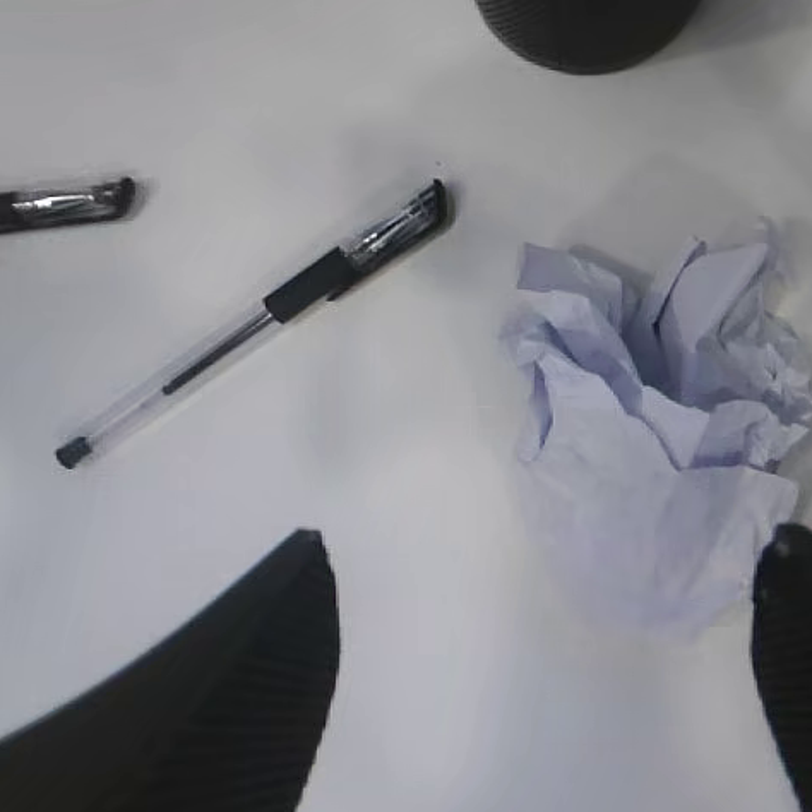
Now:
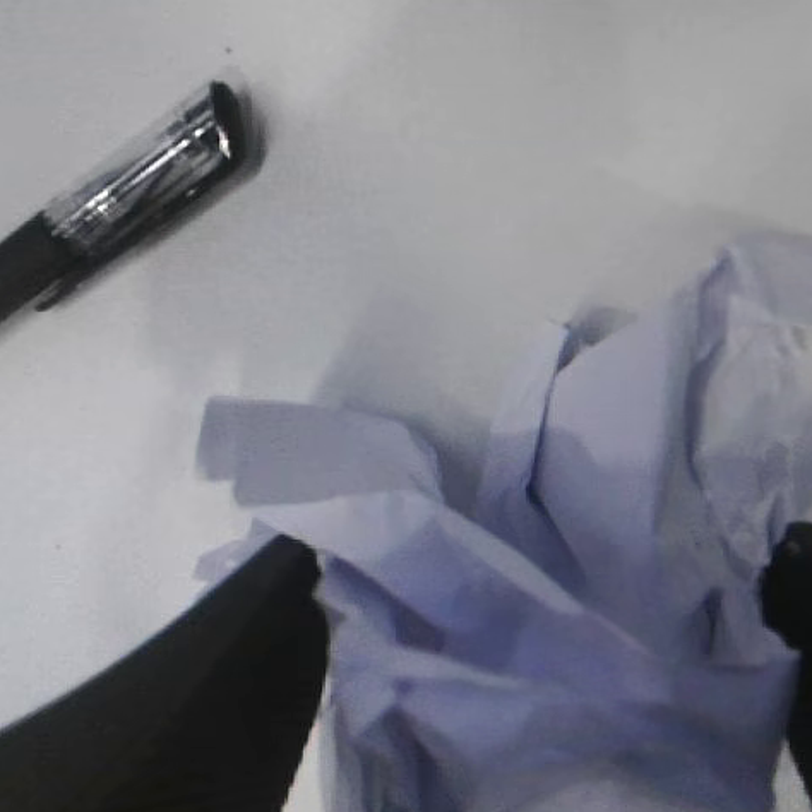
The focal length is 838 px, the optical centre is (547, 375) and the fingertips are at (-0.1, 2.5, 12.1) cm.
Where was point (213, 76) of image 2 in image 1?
[432, 176]
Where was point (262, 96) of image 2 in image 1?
[456, 187]
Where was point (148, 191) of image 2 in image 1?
[394, 236]
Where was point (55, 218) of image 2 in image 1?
[346, 248]
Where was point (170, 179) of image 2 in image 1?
[406, 230]
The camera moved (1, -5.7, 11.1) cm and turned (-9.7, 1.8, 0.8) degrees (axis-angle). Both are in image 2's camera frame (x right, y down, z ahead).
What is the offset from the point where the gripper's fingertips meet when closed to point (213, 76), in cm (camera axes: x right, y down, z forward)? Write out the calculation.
In image 1: (432, 176)
Lens distortion: small
With the camera's turn undone = (432, 176) rotated by (9.7, -1.8, -0.8) degrees = (394, 19)
Parallax in x = 394 − 213 = 181 px
Pixels from centre = 394 − 547 = -153 px
Depth = (focal length × move right − pixels from centre × move ahead) / parallax = (838 × 1 − (-153) × 11.1) / 181 = (838 − (-1698.3)) / 181 = 2536.3 / 181 = 14.0 cm
Right of the camera = (x − centre x) × depth / focal length = (213 − 547) × 14.0 / 838 = -5.6 cm
Down from the camera = (y − centre y) × depth / focal length = (76 − 375) × 14.0 / 838 = -5.0 cm
Offset = (right, down, depth) − fingertips = (-5.6, -5.0, 14.0) − (-0.1, 2.5, 12.1) = (-5.5, -7.5, 1.9) cm
Between the fingers? no
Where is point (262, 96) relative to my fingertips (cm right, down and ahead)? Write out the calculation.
In image 1: (456, 187)
Lens distortion: small
With the camera's turn undone = (456, 187) rotated by (9.7, -1.8, -0.8) degrees = (420, 31)
Parallax in x = 420 − 262 = 158 px
Pixels from centre = 420 − 547 = -127 px
Depth = (focal length × move right − pixels from centre × move ahead) / parallax = (838 × 1 − (-127) × 11.1) / 158 = (838 − (-1409.7)) / 158 = 2247.7 / 158 = 14.2 cm
Right of the camera = (x − centre x) × depth / focal length = (262 − 547) × 14.2 / 838 = -4.8 cm
Down from the camera = (y − centre y) × depth / focal length = (96 − 375) × 14.2 / 838 = -4.7 cm
Offset = (right, down, depth) − fingertips = (-4.8, -4.7, 14.2) − (-0.1, 2.5, 12.1) = (-4.7, -7.2, 2.1) cm
Between the fingers? no
